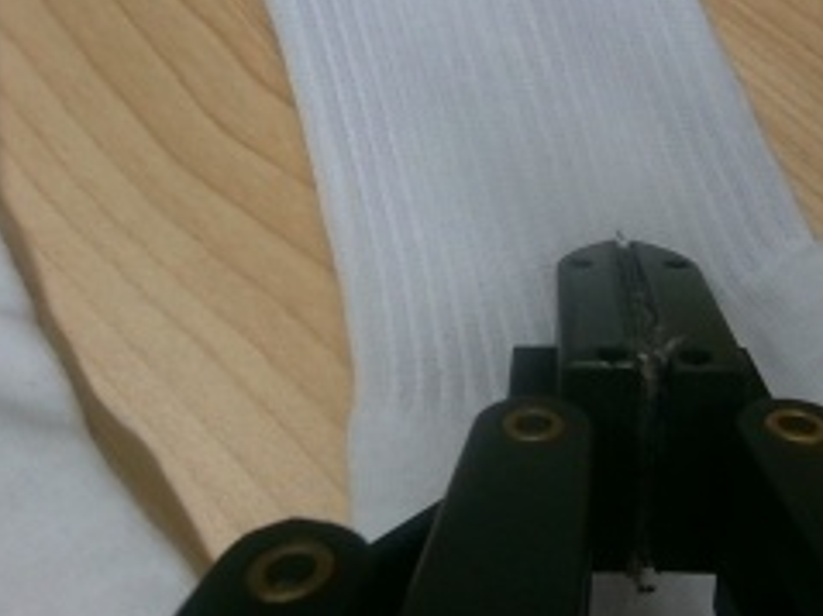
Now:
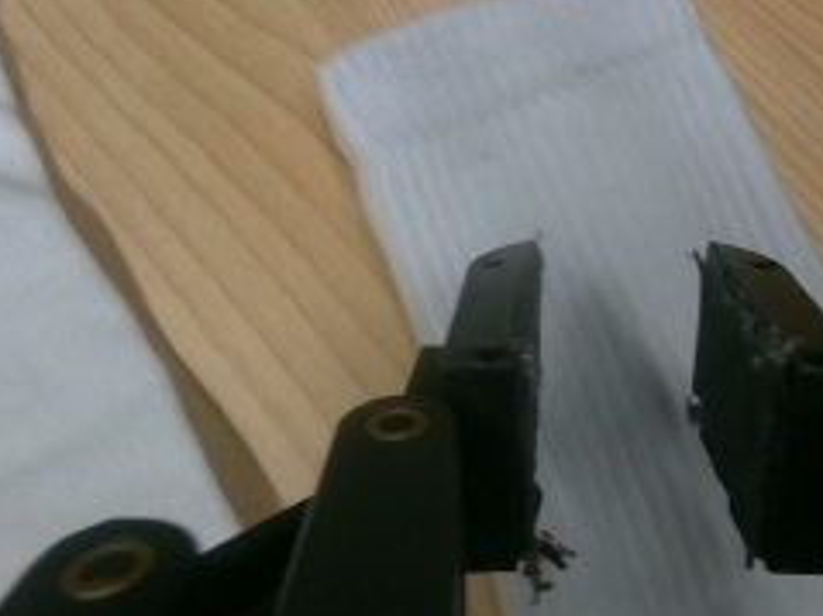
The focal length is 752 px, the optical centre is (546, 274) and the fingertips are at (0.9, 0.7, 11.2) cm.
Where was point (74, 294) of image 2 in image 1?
[120, 555]
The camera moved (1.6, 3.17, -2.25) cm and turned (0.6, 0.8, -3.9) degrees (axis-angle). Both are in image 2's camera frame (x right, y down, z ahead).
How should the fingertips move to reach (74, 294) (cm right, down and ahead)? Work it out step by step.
Match in image 1: (120, 555)
Lens distortion: small
Corrected for the turn = (120, 555) rotated by (-0.6, -0.8, 3.9) degrees = (86, 536)
Parallax in y = 536 - 294 = 242 px
Pixels from centre = 536 - 274 = 262 px
Depth = (focal length * move down - pixels from centre * move ahead) / parallax = (752 * 3.17 - 262 * (-2.25)) / 242 = (2383.84 - (-589.5)) / 242 = 2973.34 / 242 = 12.3 cm
Right of the camera = (x - centre x) * depth / focal length = (74 - 546) * 12.3 / 752 = -7.7 cm
Down from the camera = (y - centre y) * depth / focal length = (294 - 274) * 12.3 / 752 = 0.3 cm
Offset = (right, down, depth) - fingertips = (-7.7, 0.3, 12.3) - (0.9, 0.7, 11.2) = (-8.6, -0.4, 1.1) cm
Between the fingers? no
